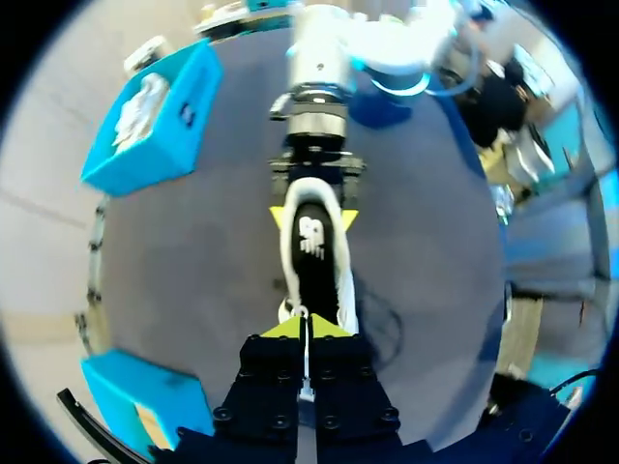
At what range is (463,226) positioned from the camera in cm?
30.7

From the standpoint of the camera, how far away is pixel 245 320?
11.84 inches

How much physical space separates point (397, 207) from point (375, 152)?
112 millimetres

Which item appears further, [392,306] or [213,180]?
[213,180]

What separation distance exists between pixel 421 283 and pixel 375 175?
20.1 cm

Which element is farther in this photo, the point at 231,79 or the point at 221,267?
the point at 231,79

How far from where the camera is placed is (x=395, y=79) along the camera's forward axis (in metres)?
0.229

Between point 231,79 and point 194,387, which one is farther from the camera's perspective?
point 231,79

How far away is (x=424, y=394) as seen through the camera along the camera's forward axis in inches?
9.99

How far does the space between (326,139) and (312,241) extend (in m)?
0.133

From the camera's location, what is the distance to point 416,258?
304mm

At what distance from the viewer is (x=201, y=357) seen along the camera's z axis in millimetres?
290

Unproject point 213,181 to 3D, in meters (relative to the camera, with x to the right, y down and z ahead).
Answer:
(-0.179, -0.105, 0.349)

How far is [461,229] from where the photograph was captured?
12.07 inches

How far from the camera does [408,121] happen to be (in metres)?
0.353

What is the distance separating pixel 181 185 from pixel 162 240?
0.387 ft

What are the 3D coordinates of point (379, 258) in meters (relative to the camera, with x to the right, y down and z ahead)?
(0.113, 0.034, 0.308)
